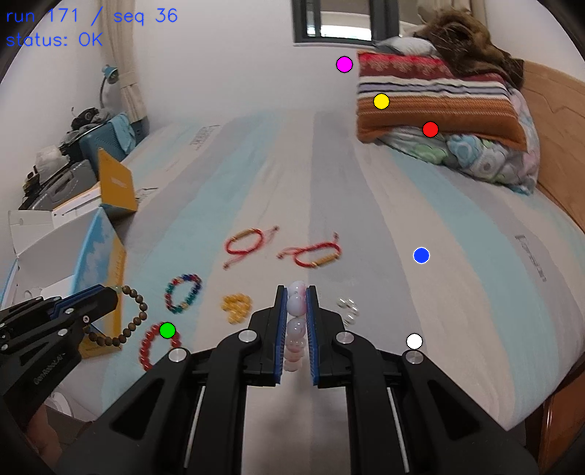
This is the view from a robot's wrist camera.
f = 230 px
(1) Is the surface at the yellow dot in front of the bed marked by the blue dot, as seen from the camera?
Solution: no
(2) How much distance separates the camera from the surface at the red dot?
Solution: I'd say 24.7 inches.
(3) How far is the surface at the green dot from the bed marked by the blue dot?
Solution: I'd say 16.1 inches.
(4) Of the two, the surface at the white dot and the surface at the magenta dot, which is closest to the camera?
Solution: Closer: the surface at the white dot
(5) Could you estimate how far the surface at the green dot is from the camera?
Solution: Its depth is about 10.0 inches.
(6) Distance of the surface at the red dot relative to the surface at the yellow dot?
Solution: Roughly 7.9 inches.
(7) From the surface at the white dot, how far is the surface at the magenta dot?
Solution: Close to 48.5 inches.
